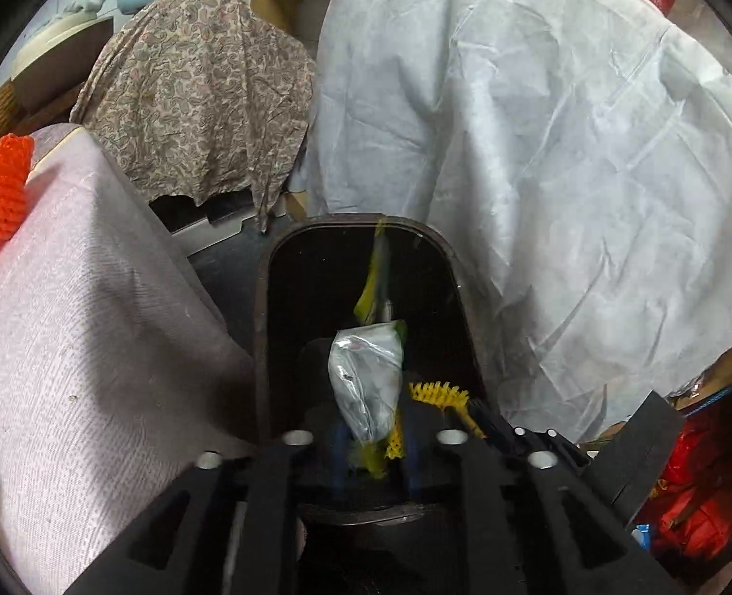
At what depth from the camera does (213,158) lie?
1.990ft

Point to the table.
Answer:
(83, 319)

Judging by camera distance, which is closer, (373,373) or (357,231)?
(373,373)

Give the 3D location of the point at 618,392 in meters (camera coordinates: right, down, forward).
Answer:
(0.255, 0.094, 0.210)

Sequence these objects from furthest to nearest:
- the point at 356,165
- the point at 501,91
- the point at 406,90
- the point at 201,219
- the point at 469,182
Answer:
the point at 201,219 > the point at 356,165 > the point at 406,90 > the point at 469,182 > the point at 501,91

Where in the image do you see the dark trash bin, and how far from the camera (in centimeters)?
[265,319], 25.4 centimeters

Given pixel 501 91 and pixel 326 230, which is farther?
pixel 326 230

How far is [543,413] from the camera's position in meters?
0.288

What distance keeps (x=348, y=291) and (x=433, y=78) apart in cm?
30.8

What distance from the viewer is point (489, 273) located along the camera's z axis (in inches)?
12.15

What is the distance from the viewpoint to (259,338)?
246 mm

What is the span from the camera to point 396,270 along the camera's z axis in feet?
1.257

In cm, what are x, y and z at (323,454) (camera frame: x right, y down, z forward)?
(-1.3, 4.5, 7.8)

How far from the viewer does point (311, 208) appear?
672mm

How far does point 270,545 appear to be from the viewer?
0.133ft

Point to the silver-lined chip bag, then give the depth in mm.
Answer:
[367, 382], 102 mm

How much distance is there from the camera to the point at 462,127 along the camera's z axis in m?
0.260

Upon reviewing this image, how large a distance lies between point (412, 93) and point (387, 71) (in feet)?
0.164

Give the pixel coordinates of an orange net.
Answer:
(5, 188)

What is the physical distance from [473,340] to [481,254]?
3.87 inches

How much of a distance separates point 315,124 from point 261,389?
467mm
